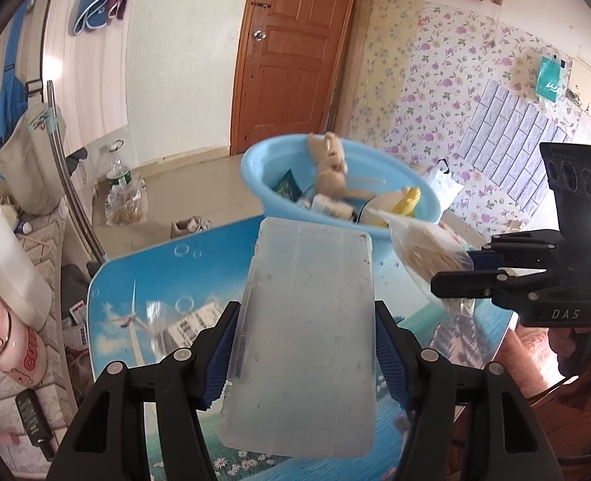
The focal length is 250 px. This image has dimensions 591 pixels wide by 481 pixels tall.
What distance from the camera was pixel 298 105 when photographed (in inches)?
68.06

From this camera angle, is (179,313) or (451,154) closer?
(179,313)

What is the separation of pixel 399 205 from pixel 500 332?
0.244 meters

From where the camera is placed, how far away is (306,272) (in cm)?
11.3

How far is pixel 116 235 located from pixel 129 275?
3.247ft

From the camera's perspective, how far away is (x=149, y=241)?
3.224ft

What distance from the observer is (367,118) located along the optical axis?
175.0cm

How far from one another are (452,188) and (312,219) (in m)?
1.406

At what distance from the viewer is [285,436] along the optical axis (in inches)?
2.70

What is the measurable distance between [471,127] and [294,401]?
1.704 meters

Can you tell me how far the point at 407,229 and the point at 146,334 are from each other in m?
0.246

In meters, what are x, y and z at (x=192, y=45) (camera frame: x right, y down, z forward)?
(-0.603, -1.120, 0.986)

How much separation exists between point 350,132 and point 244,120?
92.3cm

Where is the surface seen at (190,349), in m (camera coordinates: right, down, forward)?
(-0.038, 0.039, 0.077)

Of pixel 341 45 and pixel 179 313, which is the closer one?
pixel 179 313

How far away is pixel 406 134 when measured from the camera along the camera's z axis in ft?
5.039

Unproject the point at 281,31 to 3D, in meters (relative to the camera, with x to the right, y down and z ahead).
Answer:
(-0.111, -1.399, 1.199)

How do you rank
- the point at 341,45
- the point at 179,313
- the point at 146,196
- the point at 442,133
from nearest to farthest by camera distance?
the point at 179,313, the point at 146,196, the point at 442,133, the point at 341,45

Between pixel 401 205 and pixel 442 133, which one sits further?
pixel 442 133

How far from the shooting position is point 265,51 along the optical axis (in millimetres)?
1262

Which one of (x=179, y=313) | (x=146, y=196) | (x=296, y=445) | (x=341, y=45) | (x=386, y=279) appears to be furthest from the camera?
(x=341, y=45)

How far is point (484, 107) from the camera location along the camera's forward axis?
39.16 inches

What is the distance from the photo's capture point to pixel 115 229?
0.990 m
